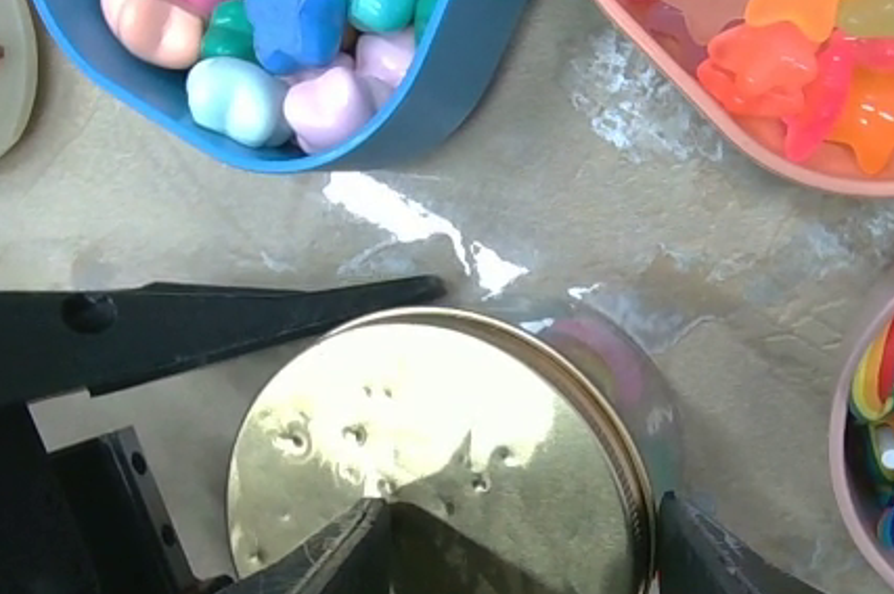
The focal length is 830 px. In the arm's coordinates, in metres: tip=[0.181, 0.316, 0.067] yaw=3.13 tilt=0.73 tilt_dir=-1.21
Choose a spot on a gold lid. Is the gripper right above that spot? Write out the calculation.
Gold lid: pixel (522, 576)
Going straight down, the gripper lands at: (523, 515)
Gap right in the picture ≈ 0.003 m
Gap up in the picture ≈ -0.009 m
Picture right, in the arm's axes = (cos(yaw), sin(yaw)) = (cos(3.13), sin(3.13)) = (-1.000, 0.012)
Picture up, in the arm's axes = (-sin(yaw), cos(yaw)) = (-0.012, -1.000)
Move = gap right · picture right + gap up · picture up = 0.003 · (-1.000, 0.012) + (-0.009) · (-0.012, -1.000) = (-0.003, 0.009) m
Goal = tip + move = (0.181, 0.316) + (-0.003, 0.009) = (0.178, 0.325) m
Length of the move = √((-0.003)² + 0.009²) = 0.009 m
Lined up (within 0.02 m)? 0.009 < 0.02, so yes
